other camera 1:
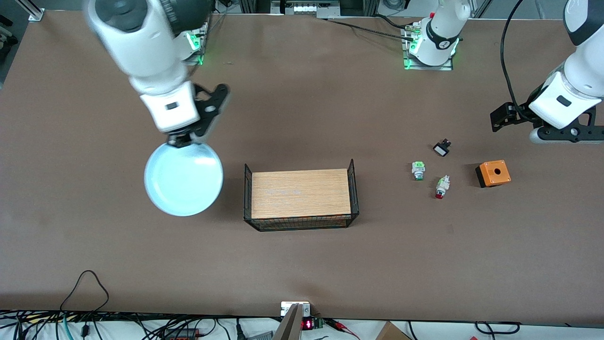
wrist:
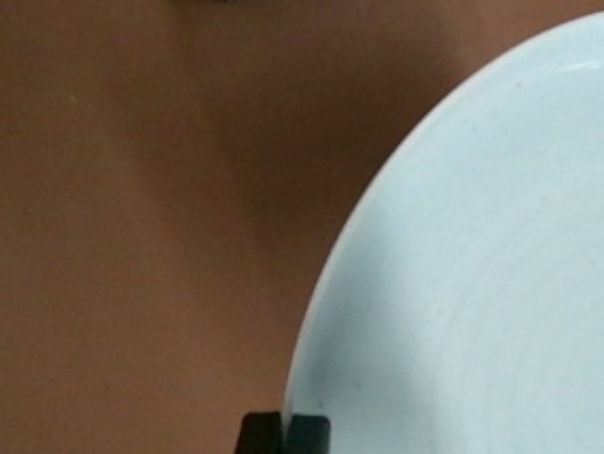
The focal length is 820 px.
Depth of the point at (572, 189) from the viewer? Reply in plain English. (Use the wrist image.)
I'd say 7.2 inches.
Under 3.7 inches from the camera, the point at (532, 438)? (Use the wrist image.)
no
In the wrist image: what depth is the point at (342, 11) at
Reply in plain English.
Approximately 19.8 inches.
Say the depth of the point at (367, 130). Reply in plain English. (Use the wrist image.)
Close to 20.6 inches.
